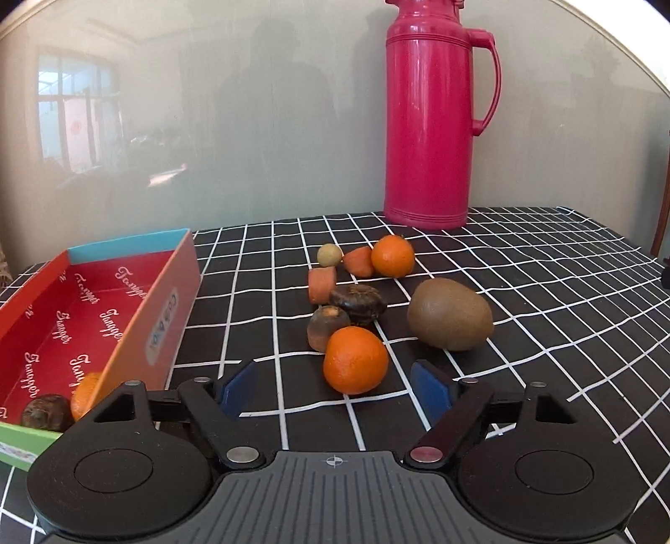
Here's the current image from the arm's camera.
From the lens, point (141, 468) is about 4.8 centimetres away.
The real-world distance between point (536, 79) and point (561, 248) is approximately 39.7 centimetres.
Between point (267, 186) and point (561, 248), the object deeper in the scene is point (267, 186).
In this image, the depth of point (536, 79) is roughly 44.3 centimetres.
